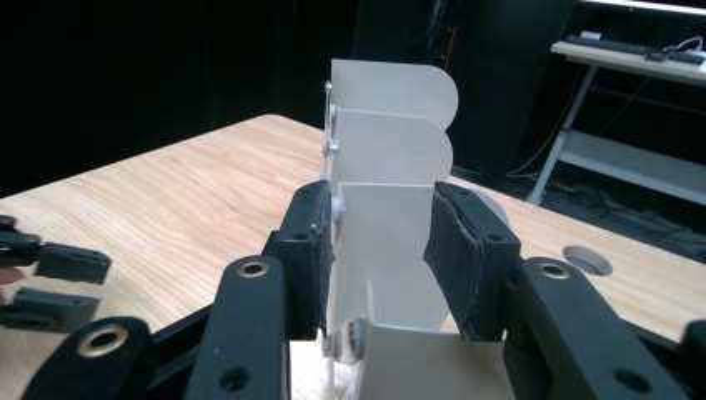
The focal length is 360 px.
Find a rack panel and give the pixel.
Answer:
(383,242)

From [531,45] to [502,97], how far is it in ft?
0.743

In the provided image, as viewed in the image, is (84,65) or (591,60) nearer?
(84,65)

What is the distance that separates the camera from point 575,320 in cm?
5.5

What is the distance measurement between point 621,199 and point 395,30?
1.496 meters

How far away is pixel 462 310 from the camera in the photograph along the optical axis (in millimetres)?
82

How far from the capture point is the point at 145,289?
302 millimetres

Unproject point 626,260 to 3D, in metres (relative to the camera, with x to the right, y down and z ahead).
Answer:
(0.308, 0.068, 0.403)

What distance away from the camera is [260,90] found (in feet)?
4.735

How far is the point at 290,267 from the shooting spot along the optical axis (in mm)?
73

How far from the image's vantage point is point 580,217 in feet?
5.778

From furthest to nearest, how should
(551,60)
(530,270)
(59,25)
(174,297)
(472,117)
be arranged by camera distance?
(472,117) → (551,60) → (59,25) → (174,297) → (530,270)

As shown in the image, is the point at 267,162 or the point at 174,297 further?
the point at 267,162

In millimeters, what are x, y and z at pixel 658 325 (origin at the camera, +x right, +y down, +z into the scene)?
(276, 114, 324)

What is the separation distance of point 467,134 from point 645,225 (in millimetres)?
983

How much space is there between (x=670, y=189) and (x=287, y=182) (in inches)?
68.49

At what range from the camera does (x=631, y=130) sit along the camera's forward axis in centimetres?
155.9

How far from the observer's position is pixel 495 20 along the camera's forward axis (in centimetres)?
153.1
